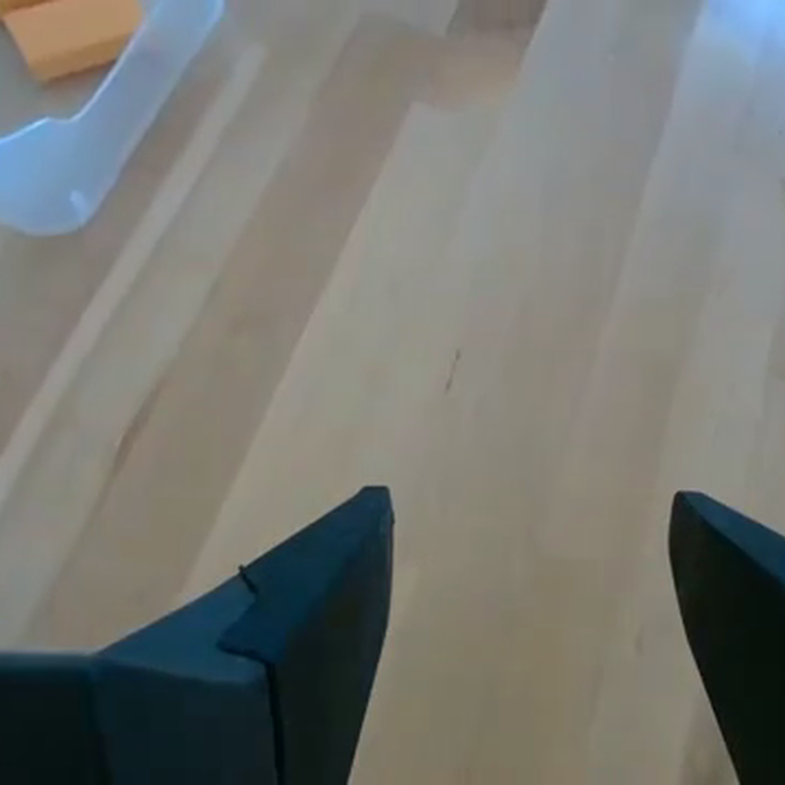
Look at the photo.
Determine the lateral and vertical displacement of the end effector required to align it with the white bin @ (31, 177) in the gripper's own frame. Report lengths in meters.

Shift 0.189 meters to the left and 0.043 meters up.

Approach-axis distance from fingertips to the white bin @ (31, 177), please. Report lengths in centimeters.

It's 19.9 centimeters.

